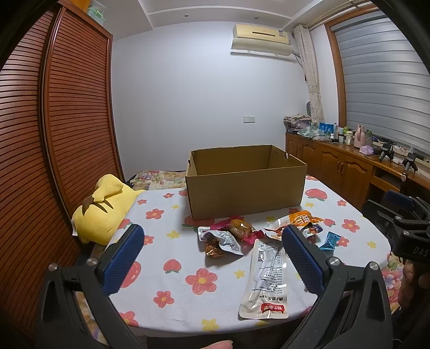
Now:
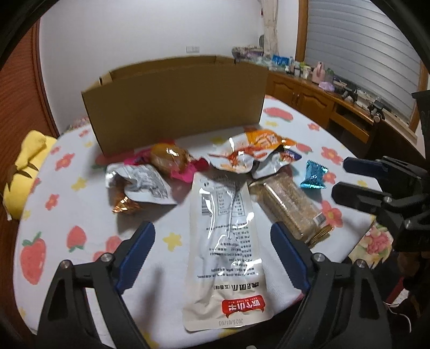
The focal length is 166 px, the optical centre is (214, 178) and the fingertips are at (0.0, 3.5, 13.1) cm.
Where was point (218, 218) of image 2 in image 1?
[266, 263]
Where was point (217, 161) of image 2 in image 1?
[269, 233]
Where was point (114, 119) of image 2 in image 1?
[206, 199]
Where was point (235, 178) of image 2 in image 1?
[278, 243]
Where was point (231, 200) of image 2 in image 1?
[274, 255]
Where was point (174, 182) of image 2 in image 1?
[242, 243]
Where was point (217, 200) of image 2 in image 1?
[267, 254]
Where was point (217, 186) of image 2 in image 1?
[268, 247]
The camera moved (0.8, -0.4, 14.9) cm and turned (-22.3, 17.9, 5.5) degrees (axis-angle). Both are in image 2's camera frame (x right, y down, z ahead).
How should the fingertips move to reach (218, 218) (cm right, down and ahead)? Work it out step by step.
Same point in image 1: (266, 263)
Lens distortion: too large to triangulate
Estimated depth ≈ 15.5 cm
Right of the camera = (x - centre x) × depth / focal length = (218 - 214) × 15.5 / 166 = 0.4 cm
Down from the camera = (y - centre y) × depth / focal length = (218 - 178) × 15.5 / 166 = 3.7 cm
From the fingertips = (right, down, depth) - fingertips = (0.4, 3.7, 15.5) - (0.0, 3.5, 13.1) = (0.4, 0.2, 2.4) cm
Between the fingers? no
